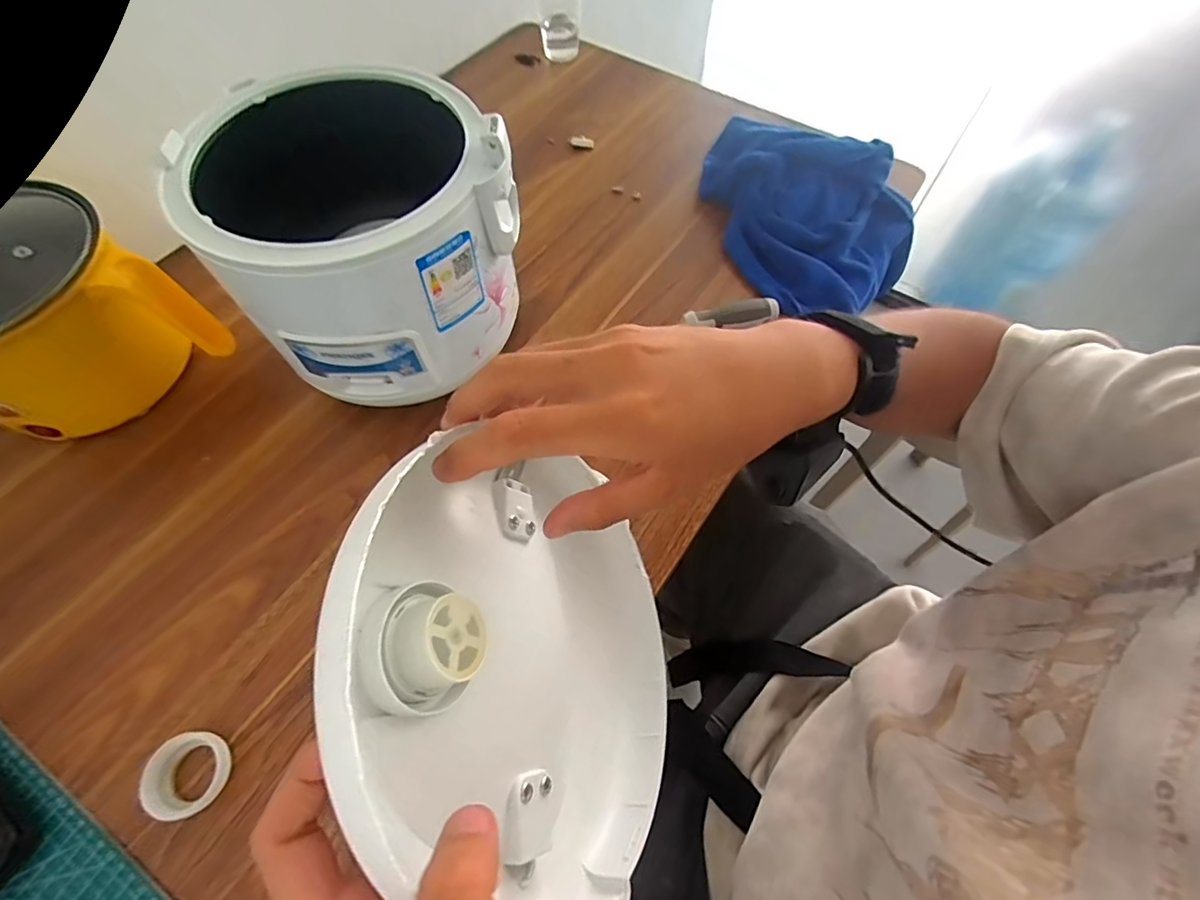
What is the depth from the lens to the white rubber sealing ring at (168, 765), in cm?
32.5
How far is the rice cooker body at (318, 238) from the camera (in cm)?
40.6
